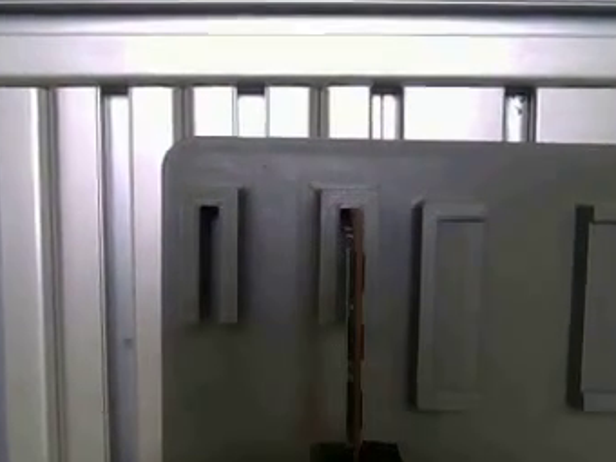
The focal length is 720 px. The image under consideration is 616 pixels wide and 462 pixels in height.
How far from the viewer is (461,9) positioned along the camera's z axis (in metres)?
0.214

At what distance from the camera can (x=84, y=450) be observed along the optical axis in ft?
0.702

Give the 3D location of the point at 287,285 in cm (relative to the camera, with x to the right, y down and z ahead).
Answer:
(-0.6, 1.6, 20.5)

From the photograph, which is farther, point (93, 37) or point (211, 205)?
point (93, 37)

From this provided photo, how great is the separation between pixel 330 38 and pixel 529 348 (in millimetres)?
107

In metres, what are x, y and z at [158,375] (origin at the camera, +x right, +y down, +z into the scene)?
(-0.045, 0.043, 0.212)

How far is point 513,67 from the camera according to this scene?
0.213m

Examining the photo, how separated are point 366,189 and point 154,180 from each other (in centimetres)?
6.3

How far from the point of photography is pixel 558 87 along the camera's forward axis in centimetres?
21.5

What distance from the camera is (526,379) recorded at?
208 millimetres

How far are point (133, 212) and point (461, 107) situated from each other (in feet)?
0.332

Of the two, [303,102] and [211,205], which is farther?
[303,102]

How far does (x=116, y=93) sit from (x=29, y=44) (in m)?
0.028

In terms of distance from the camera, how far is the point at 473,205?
0.198 meters

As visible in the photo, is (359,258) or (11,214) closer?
(359,258)

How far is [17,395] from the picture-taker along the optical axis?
0.213 meters

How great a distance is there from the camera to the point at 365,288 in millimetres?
204
